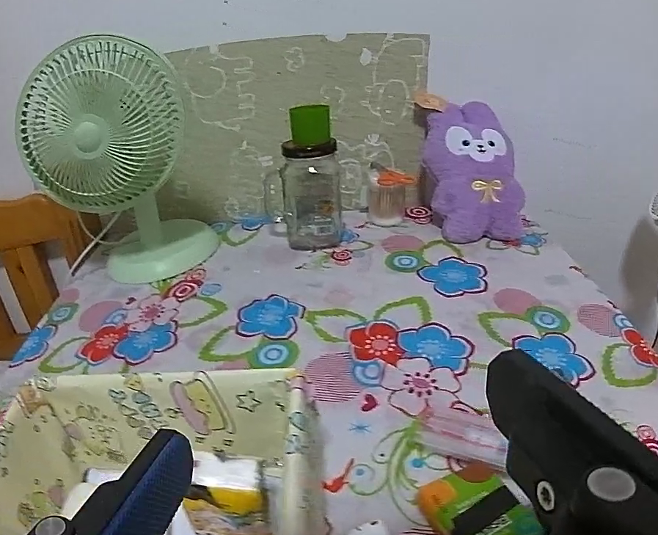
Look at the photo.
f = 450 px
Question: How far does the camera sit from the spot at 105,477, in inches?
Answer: 11.1 in

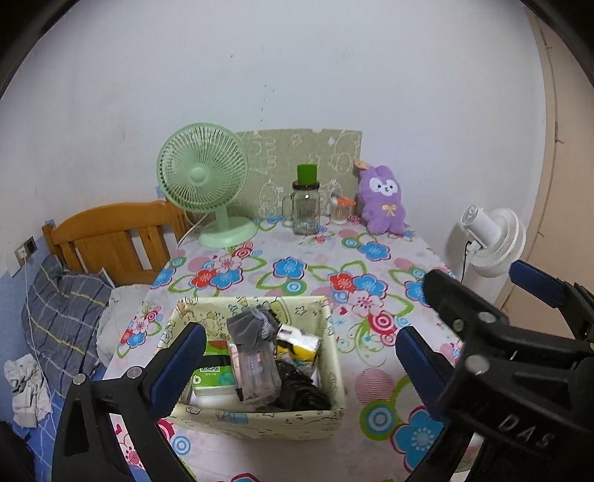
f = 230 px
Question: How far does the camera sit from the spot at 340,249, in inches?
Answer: 22.1 in

